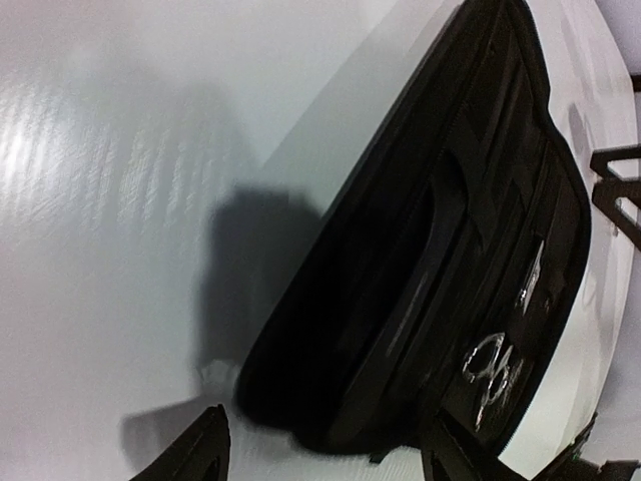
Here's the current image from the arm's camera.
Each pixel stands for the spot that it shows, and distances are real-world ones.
- distance between pixel (x=349, y=463) and pixel (x=179, y=56): 17.8 cm
- distance between pixel (x=284, y=112) and pixel (x=106, y=299): 8.1 cm
- distance between pixel (x=150, y=414) and pixel (x=599, y=365): 61.1 cm
- sensor-to-pixel (x=150, y=414) distance: 9.5 cm
- pixel (x=179, y=56) distance to camera: 8.9 cm
- pixel (x=599, y=365) z-depth: 39.2 cm
